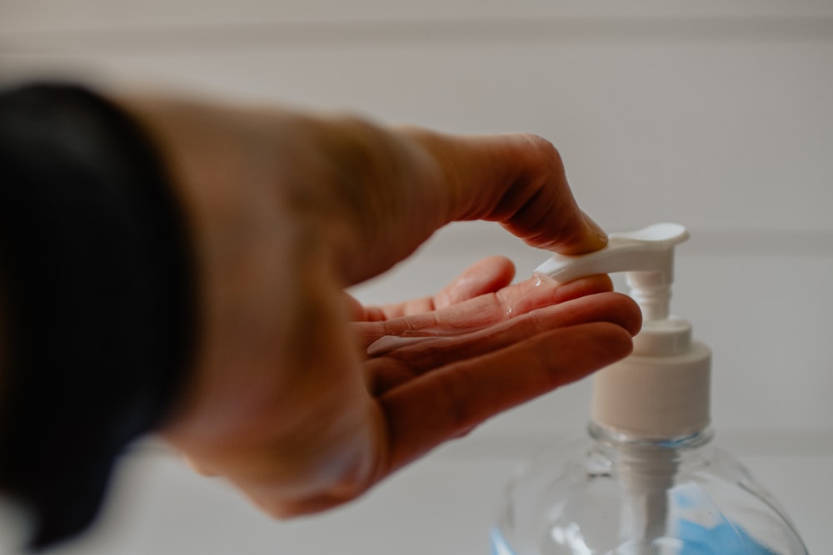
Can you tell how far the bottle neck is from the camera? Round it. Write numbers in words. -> twenty-nine centimetres
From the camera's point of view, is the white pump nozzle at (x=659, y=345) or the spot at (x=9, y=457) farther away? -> the white pump nozzle at (x=659, y=345)
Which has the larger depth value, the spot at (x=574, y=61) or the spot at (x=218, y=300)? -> the spot at (x=574, y=61)
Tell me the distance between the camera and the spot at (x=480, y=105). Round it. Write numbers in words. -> thirty-nine centimetres
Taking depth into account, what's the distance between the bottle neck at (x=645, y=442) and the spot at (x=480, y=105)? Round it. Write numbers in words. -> fourteen centimetres
